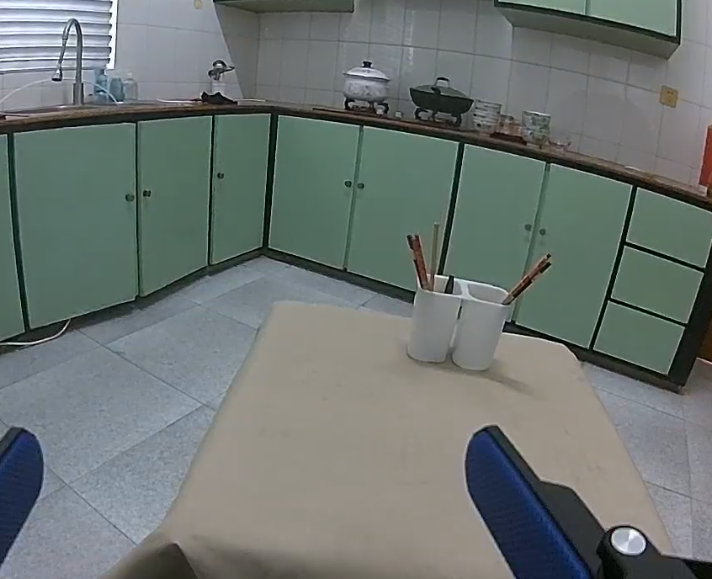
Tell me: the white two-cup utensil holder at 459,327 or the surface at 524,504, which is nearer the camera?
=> surface at 524,504
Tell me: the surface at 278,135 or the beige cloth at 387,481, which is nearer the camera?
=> beige cloth at 387,481
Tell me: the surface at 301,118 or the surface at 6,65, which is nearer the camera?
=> surface at 6,65
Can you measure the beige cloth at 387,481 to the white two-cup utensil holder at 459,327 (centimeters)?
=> 32
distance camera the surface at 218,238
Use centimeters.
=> 229
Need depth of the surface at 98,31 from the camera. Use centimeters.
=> 192
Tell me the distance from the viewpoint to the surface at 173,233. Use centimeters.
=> 200
